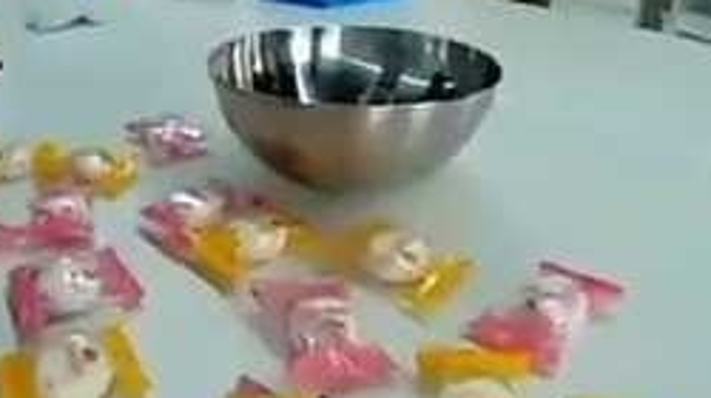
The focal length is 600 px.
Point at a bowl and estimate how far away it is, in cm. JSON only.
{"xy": [345, 109], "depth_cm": 31.8}
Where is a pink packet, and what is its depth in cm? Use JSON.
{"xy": [561, 302], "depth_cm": 28.9}
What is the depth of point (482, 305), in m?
0.31
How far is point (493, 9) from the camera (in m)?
1.16
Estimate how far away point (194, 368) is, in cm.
23.9
